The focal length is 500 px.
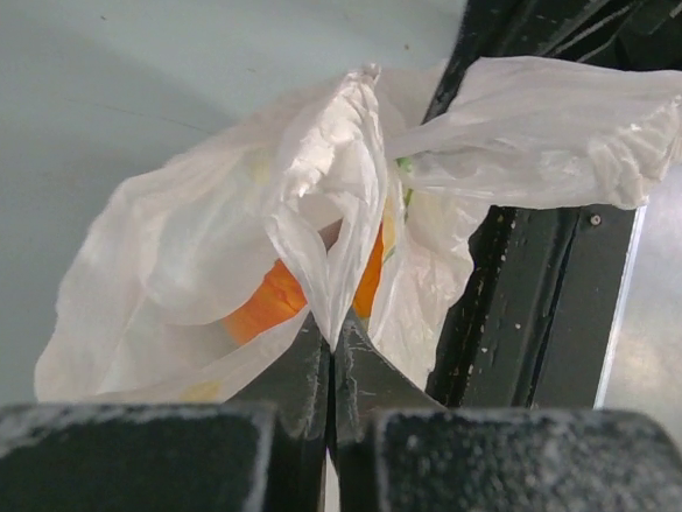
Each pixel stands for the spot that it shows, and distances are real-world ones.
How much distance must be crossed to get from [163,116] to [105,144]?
0.169 ft

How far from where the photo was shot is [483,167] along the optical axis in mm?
146

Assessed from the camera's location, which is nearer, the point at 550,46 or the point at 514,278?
the point at 550,46

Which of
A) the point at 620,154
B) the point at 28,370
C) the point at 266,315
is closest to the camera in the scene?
the point at 620,154

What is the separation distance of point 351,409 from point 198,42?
42.8 centimetres

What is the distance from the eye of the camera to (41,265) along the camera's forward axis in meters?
0.376

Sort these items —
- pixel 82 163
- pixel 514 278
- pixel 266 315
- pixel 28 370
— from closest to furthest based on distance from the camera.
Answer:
pixel 266 315 → pixel 28 370 → pixel 82 163 → pixel 514 278

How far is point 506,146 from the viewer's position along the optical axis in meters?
0.137

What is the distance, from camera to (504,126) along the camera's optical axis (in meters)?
0.134

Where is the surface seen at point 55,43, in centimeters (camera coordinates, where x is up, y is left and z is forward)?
(17.4, 23.4, 40.6)

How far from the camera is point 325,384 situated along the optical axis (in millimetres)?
92

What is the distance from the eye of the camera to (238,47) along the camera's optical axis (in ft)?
1.430

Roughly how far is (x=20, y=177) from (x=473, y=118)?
376 millimetres

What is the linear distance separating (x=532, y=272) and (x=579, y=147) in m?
0.348

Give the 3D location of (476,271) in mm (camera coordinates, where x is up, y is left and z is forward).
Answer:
(-14, -123, 458)

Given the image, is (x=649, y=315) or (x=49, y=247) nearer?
(x=49, y=247)

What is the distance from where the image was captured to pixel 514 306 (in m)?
0.443

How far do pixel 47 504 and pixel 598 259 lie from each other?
0.504 m

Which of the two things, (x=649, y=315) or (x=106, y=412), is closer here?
(x=106, y=412)

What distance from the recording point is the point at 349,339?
0.111 m

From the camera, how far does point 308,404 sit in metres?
0.078

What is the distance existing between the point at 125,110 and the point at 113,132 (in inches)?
0.84

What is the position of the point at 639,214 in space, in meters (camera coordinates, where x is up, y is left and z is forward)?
(0.041, -0.290, 0.484)
